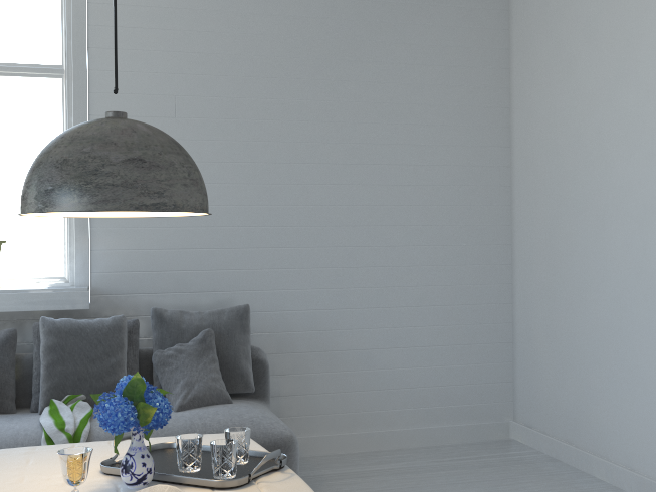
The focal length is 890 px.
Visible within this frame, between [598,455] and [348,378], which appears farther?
[348,378]

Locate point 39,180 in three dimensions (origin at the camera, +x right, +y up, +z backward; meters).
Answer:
(-0.85, 0.19, -2.67)

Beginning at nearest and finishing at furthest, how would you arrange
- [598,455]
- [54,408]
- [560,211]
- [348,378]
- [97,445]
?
1. [97,445]
2. [54,408]
3. [598,455]
4. [560,211]
5. [348,378]

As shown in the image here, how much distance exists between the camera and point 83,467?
8.24 feet

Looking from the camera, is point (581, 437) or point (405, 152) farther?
point (405, 152)

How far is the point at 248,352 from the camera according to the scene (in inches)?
224

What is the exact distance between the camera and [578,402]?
18.9 ft

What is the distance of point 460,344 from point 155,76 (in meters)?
2.90

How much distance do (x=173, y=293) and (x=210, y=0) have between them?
202 cm

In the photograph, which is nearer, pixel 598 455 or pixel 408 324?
pixel 598 455

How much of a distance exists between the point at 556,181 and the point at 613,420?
5.40 ft

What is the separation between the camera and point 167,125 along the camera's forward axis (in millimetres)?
6049

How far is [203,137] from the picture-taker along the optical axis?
20.1 feet

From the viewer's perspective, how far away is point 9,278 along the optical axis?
586 cm

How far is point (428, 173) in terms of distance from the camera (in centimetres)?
652

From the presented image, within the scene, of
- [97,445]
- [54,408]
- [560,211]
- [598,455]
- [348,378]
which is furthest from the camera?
[348,378]

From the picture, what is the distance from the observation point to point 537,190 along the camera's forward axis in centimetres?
626

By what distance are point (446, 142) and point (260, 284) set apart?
1731 mm

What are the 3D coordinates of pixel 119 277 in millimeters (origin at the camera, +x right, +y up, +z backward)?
(-1383, -209, -5975)

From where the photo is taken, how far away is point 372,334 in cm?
641

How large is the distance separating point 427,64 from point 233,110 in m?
1.48

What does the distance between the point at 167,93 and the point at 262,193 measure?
93cm

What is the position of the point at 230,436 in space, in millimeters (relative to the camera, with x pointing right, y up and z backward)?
(-337, -660, -3112)
